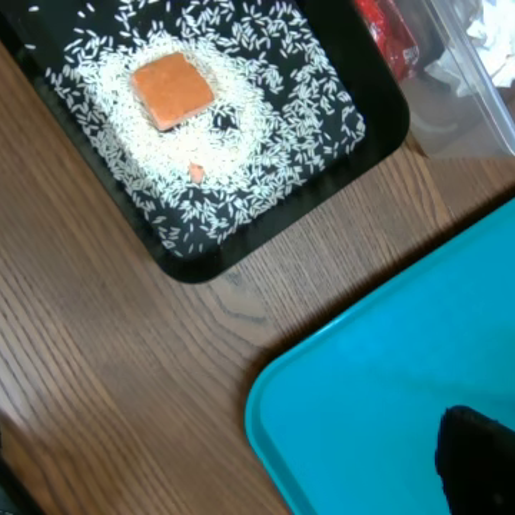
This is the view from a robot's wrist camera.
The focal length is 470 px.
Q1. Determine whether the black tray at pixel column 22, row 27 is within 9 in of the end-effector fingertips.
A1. no

